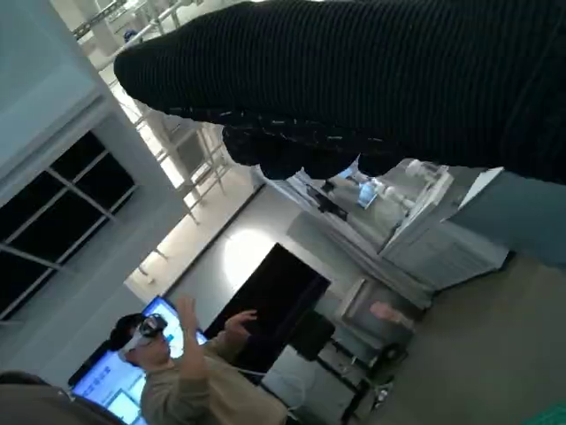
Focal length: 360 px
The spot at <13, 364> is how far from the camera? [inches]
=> Roughly 78.7 in
